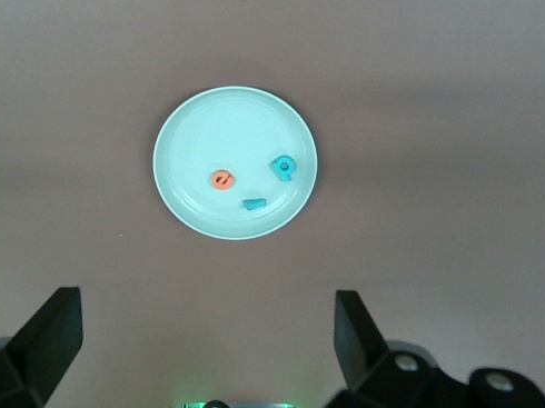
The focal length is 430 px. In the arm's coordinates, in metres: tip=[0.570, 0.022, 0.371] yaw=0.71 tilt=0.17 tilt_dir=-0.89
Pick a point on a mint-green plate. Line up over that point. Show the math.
Mint-green plate: at (234, 129)
Where the gripper would land: (229, 106)
Gap right in the picture ≈ 0.004 m
Gap up in the picture ≈ -0.029 m
Picture right, in the arm's axes = (cos(yaw), sin(yaw)) = (cos(0.71), sin(0.71)) = (0.758, 0.652)
Picture up, in the arm's axes = (-sin(yaw), cos(yaw)) = (-0.652, 0.758)
Move = gap right × picture right + gap up × picture up = 0.004 × (0.758, 0.652) + (-0.029) × (-0.652, 0.758) = (0.022, -0.019) m
Goal = tip + move = (0.570, 0.022) + (0.022, -0.019) = (0.592, 0.003) m
Length of the move = √(0.022² + (-0.019)²) = 0.029 m
Lined up already (within 0.02 m)? 0.029 ≥ 0.02, so no
